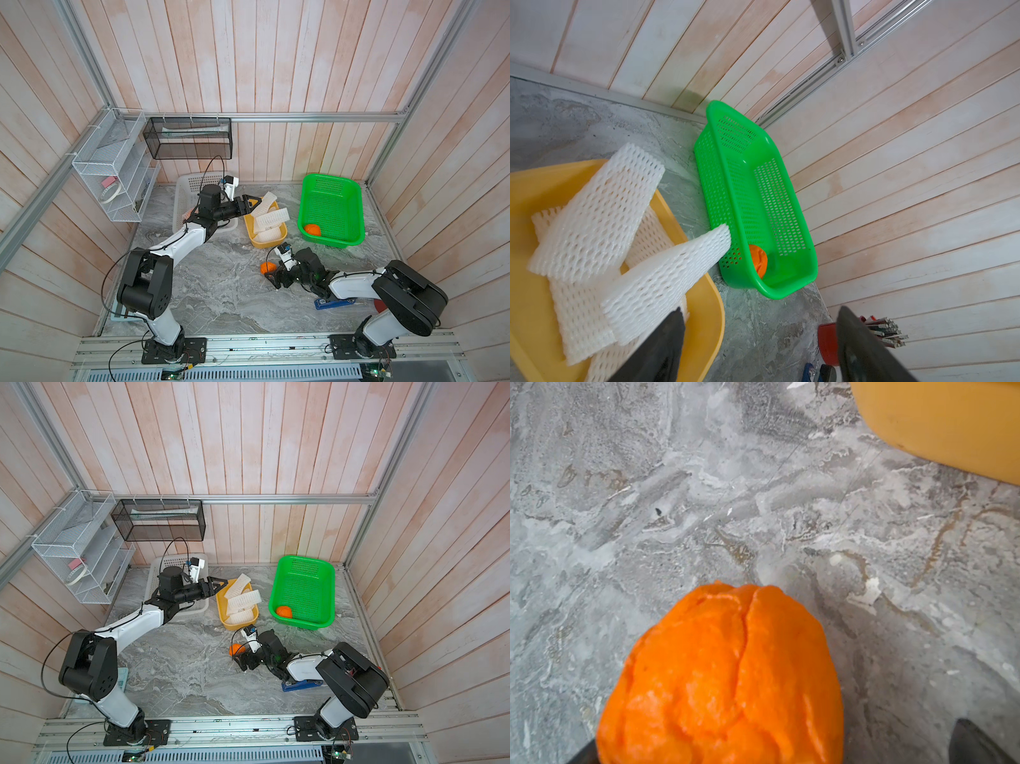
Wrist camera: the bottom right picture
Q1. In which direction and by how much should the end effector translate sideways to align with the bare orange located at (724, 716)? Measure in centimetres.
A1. left by 1.5

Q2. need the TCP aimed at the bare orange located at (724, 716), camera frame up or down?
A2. up

